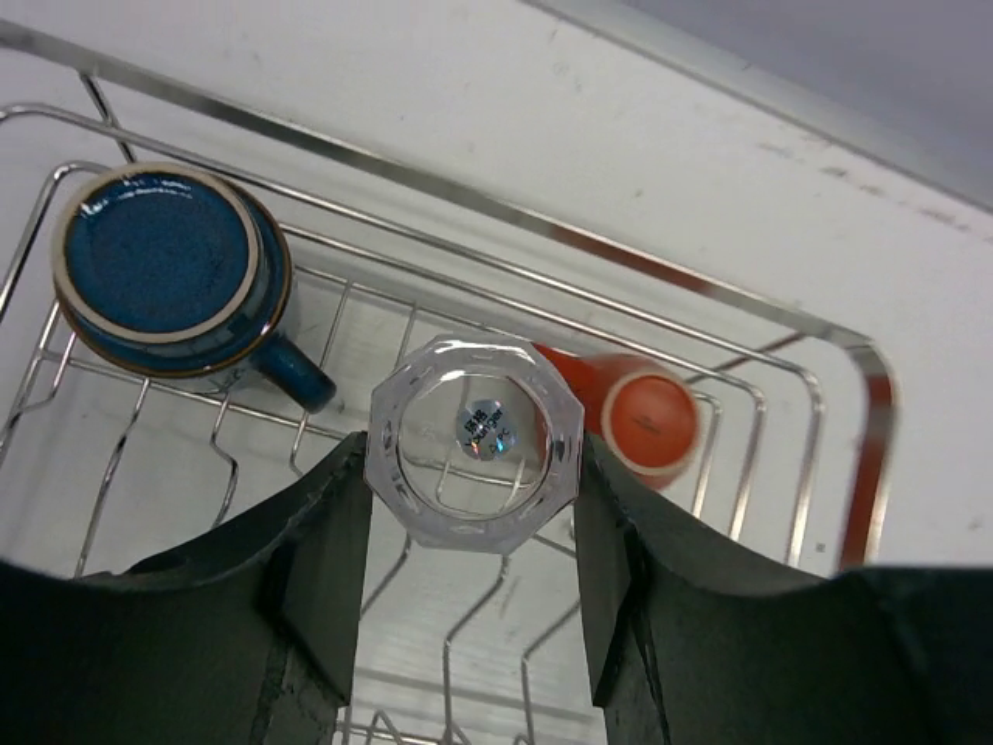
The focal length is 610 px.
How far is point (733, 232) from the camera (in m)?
0.320
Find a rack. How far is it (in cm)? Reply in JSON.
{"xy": [349, 287], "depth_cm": 27.4}
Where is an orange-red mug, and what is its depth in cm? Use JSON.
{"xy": [640, 407], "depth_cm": 21.4}
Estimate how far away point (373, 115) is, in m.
0.285
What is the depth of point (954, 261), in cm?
34.9
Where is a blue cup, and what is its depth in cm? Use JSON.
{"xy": [174, 267], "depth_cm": 16.0}
